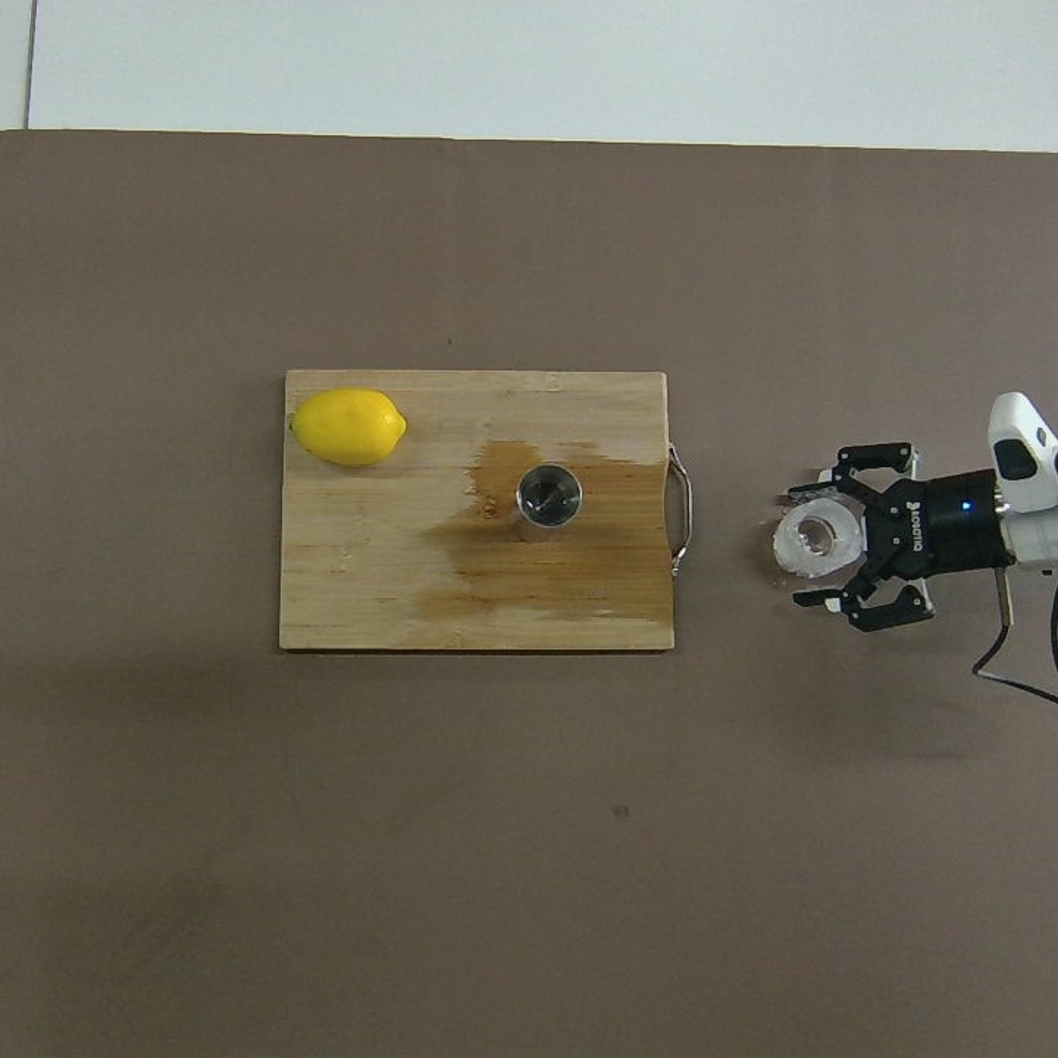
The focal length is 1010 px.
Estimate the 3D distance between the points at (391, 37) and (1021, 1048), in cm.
103.9
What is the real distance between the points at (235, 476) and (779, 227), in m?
0.545
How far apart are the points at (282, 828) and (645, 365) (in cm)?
51.0
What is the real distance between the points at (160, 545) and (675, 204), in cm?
55.9
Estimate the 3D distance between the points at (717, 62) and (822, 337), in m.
0.285
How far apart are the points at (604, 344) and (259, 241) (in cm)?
32.9
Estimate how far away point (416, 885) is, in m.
0.844
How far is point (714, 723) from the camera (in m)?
0.858
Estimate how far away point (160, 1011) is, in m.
0.824
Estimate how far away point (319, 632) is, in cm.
85.1
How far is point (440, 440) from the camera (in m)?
0.874
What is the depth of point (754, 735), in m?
0.859
